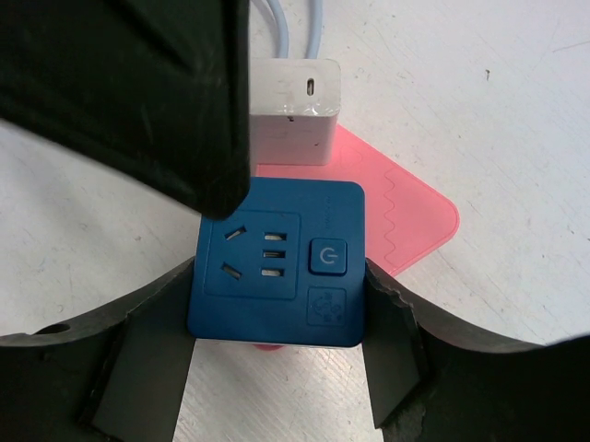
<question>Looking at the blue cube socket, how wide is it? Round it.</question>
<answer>Side to side, the width of the blue cube socket is about 0.06 meters.</answer>
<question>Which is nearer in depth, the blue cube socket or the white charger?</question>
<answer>Of the blue cube socket and the white charger, the shallower in depth is the blue cube socket.</answer>
